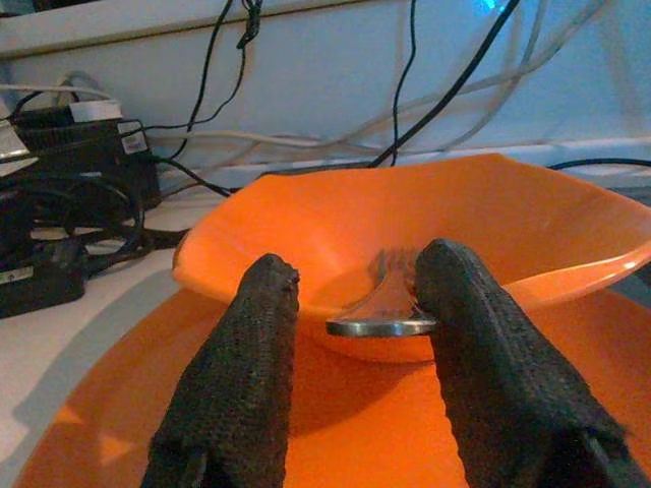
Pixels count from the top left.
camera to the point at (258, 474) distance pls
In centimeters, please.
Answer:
6.0 cm
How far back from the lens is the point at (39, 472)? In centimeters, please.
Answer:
13.0 cm
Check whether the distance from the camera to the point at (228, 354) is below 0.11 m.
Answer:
yes
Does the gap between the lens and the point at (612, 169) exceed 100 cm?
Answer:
no
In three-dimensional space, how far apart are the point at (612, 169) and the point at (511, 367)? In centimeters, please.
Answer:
46.4 cm
